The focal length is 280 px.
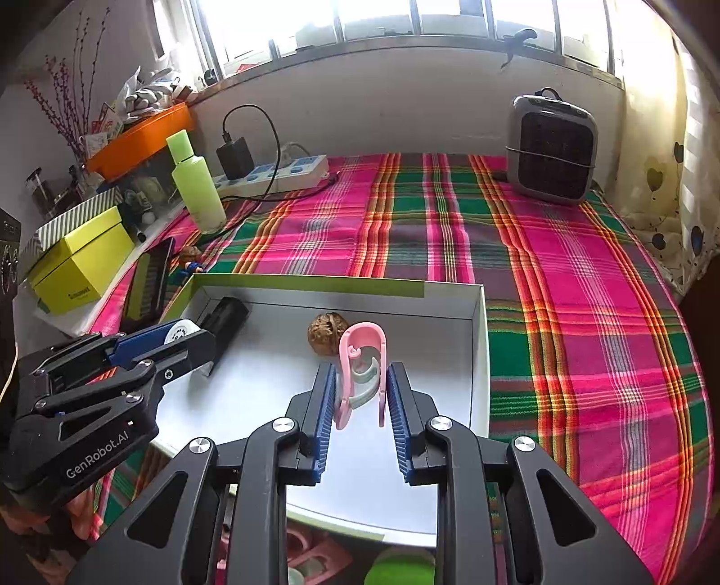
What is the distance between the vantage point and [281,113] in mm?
457

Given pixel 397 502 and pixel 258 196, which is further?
pixel 258 196

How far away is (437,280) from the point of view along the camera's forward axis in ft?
0.72

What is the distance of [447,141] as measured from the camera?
0.45 m

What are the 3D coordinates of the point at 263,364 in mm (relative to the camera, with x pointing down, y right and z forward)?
(45, -69, 190)

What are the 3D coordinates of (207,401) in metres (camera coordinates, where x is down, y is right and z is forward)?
(0.074, -0.112, 0.176)

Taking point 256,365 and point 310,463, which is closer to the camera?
point 310,463

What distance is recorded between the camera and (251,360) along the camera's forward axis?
194 mm

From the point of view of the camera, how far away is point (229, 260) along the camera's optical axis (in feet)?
0.94

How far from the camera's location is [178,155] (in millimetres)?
262

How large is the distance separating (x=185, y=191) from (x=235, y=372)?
266mm

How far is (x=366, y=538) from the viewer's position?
0.08 metres

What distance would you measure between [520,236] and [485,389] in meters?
0.19

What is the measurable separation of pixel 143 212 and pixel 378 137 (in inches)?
20.72

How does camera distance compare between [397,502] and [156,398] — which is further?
[397,502]

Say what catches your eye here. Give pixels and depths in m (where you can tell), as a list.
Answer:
- green ball (396, 569)
- pink clip (362, 360): 0.123 m

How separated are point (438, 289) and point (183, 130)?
0.35m

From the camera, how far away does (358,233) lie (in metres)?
0.27
